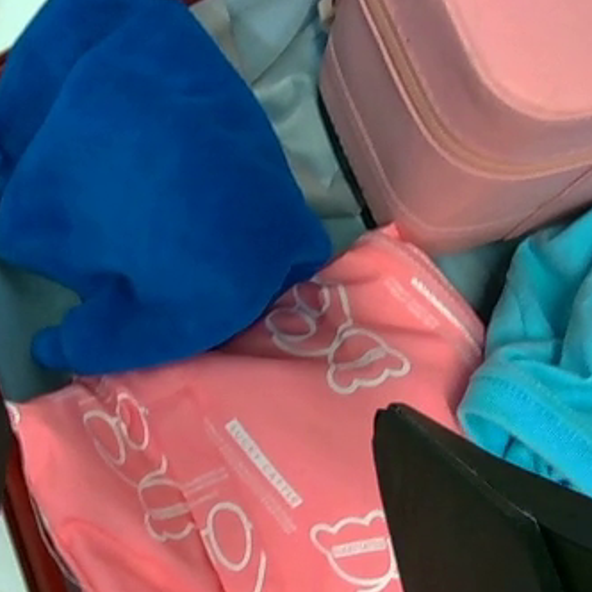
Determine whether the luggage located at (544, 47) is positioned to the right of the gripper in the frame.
yes
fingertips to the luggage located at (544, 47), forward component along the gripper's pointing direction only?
0.111 m forward.
